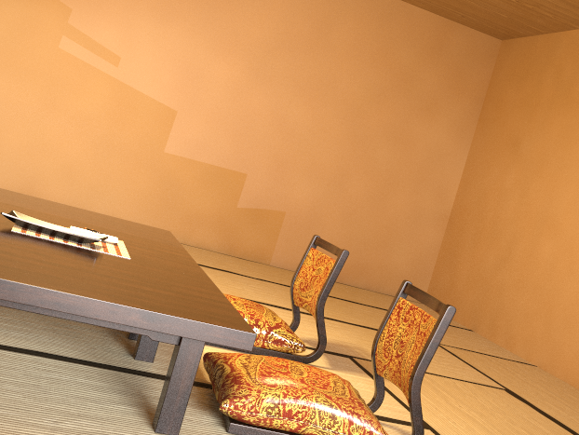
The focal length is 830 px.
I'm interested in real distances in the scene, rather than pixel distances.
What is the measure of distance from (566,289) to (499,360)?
694 millimetres

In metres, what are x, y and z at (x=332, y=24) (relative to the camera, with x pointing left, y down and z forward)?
(-0.37, -1.62, 6.93)

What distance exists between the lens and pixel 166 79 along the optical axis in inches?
262

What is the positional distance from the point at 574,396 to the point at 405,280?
2361 millimetres

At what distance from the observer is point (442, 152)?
734cm

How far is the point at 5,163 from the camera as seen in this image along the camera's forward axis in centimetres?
643

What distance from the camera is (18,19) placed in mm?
6327

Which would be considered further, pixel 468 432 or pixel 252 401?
pixel 468 432

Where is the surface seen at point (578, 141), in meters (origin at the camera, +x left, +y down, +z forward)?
(-2.09, -0.55, 5.83)

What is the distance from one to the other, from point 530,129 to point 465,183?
963 millimetres

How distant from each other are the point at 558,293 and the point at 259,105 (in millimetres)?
2858

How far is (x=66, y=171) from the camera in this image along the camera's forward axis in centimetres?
655

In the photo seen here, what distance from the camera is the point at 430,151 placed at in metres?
7.31

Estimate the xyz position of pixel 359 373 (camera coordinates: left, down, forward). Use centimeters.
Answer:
(-33, 73, 385)

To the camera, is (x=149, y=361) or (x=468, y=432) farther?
(x=468, y=432)

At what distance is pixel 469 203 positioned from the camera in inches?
281

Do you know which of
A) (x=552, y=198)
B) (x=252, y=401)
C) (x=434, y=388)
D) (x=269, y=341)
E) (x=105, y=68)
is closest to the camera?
(x=252, y=401)

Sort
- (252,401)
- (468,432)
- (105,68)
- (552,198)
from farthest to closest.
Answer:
(105,68), (552,198), (468,432), (252,401)

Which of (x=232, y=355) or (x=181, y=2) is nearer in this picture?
(x=232, y=355)

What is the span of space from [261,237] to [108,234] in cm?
360

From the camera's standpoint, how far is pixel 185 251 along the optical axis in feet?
11.7

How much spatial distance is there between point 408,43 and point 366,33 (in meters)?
0.39

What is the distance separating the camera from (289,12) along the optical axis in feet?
22.4
